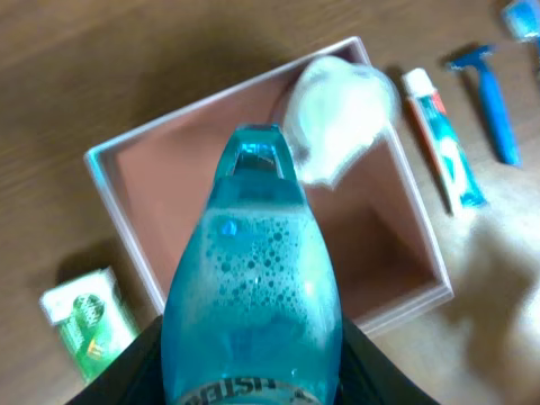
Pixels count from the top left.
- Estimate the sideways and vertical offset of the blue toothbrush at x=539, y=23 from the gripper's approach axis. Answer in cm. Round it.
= 26 to the right, then 7 up
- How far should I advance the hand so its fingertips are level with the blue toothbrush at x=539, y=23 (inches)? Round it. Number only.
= 12
